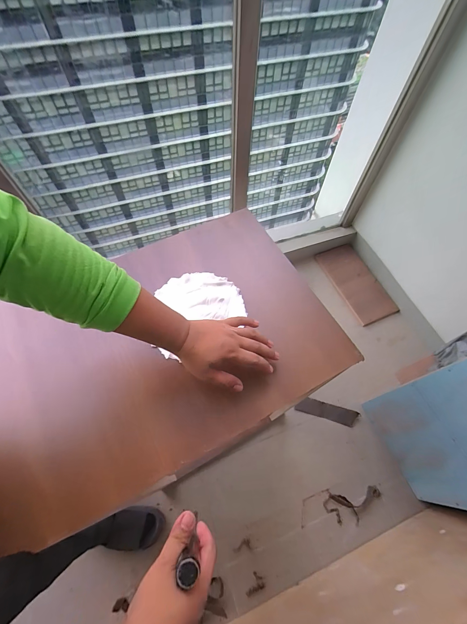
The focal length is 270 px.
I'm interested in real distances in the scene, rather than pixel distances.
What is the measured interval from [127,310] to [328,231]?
49.12 inches

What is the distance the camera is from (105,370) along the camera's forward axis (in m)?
0.481

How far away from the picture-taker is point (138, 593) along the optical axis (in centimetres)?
27.4

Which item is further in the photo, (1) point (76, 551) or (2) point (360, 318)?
(2) point (360, 318)

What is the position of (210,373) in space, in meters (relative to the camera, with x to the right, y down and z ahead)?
(-0.034, 0.090, 0.398)

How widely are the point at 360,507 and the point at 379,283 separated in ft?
3.054

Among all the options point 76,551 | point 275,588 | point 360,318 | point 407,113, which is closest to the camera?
point 76,551

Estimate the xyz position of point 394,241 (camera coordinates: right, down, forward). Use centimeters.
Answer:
(80.5, -35.3, 135.3)

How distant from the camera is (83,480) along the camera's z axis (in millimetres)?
385

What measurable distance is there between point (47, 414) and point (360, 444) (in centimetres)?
102.8

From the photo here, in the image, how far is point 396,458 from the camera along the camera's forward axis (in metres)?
0.986

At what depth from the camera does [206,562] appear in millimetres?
319

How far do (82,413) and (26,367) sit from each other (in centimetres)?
14.1

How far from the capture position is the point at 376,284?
130.7 cm

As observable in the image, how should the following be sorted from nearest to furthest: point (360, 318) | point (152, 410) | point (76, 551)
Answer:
point (152, 410), point (76, 551), point (360, 318)

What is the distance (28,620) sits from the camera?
744 millimetres

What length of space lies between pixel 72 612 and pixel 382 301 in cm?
155.4

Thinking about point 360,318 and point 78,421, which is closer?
point 78,421

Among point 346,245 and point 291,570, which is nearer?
point 291,570

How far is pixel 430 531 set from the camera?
810mm

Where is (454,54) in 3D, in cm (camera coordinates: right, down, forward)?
(66.5, -77.4, 81.5)

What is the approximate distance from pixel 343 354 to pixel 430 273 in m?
1.217

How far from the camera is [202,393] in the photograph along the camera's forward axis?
447 mm
